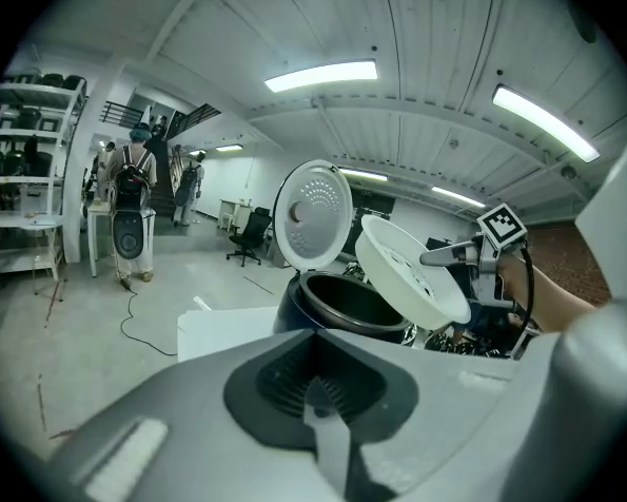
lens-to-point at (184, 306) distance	1.27 meters
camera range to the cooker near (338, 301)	0.39 meters
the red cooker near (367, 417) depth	not in the image
